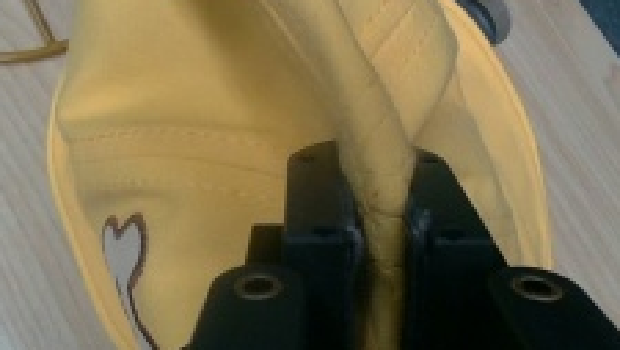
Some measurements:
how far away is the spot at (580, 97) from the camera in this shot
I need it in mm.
416mm.

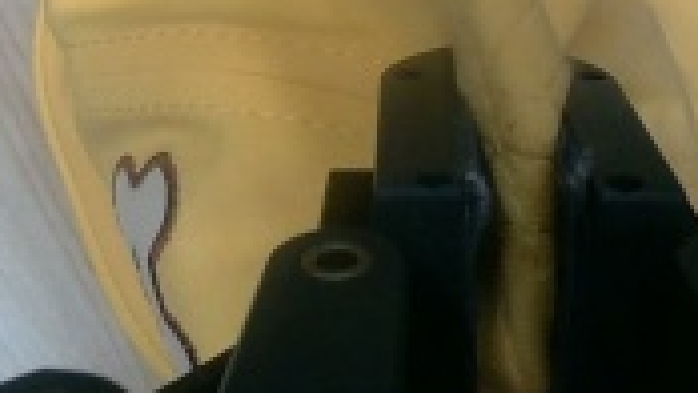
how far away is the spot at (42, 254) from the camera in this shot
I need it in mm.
268mm.

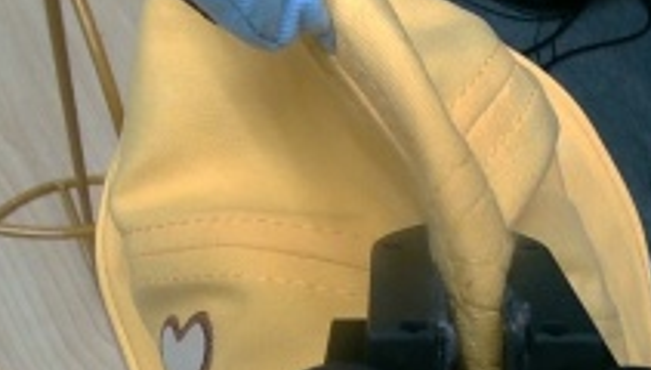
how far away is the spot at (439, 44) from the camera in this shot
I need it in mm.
123mm.

